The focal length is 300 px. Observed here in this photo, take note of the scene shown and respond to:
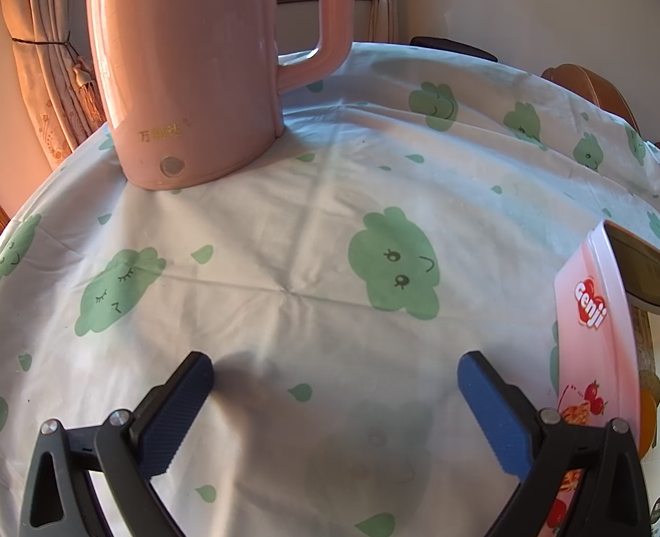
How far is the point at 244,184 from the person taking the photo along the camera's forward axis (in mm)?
179

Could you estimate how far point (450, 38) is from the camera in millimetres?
1592

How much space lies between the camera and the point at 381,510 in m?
0.077

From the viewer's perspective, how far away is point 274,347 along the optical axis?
0.114 metres

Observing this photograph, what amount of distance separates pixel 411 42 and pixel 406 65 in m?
1.817

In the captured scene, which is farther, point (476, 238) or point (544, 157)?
point (544, 157)

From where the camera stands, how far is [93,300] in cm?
12.6

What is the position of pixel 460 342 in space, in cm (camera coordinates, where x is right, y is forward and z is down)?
(5.6, 11.5, 3.2)

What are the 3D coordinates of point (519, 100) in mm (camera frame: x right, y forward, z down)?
(186, 209, -166)

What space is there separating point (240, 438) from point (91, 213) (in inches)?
7.73

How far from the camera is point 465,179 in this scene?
0.588 feet

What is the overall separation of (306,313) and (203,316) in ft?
0.155

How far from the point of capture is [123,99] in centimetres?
12.7

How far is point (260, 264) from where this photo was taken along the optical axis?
5.44 inches

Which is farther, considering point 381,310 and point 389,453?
point 381,310

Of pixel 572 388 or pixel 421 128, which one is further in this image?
pixel 421 128

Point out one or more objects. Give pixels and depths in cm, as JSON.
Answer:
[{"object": "pink kettle", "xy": [189, 63], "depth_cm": 12.4}]

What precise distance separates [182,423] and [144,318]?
6.7cm
